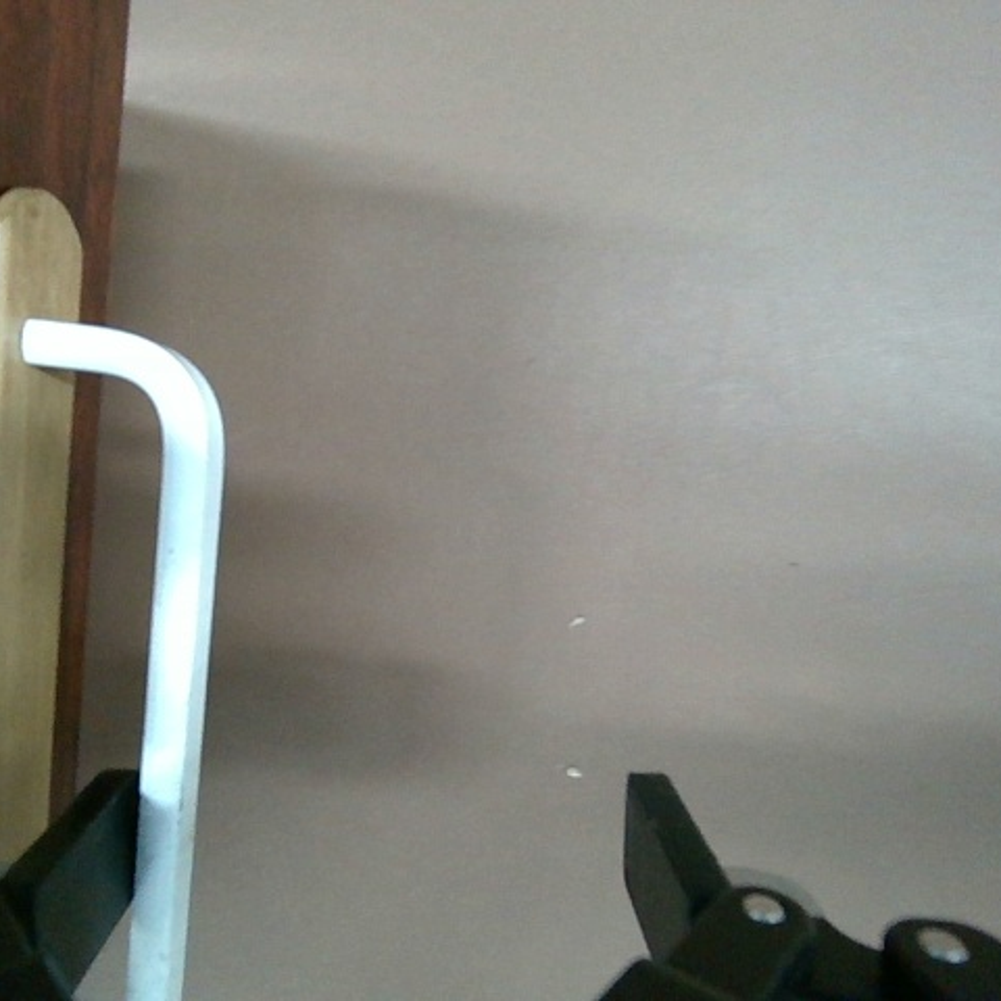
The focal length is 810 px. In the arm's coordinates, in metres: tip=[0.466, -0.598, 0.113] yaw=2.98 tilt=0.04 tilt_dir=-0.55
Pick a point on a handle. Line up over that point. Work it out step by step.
Handle: pixel (182, 626)
Going straight down, the gripper lands at: (421, 660)
Gap right in the picture ≈ -0.030 m
Gap up in the picture ≈ 0.046 m
Picture right, in the arm's axes = (cos(yaw), sin(yaw)) = (cos(2.98), sin(2.98)) = (-0.987, 0.161)
Picture up, in the arm's axes = (-sin(yaw), cos(yaw)) = (-0.161, -0.987)
Move = gap right * picture right + gap up * picture up = -0.030 * (-0.987, 0.161) + 0.046 * (-0.161, -0.987) = (0.022, -0.050) m
New position = tip + move = (0.466, -0.598) + (0.022, -0.050) = (0.488, -0.648) m
Length of the move = sqrt(0.022^2 + (-0.050)^2) = 0.055 m
Lined up already (within 0.02 m)? 0.055 >= 0.02, so no
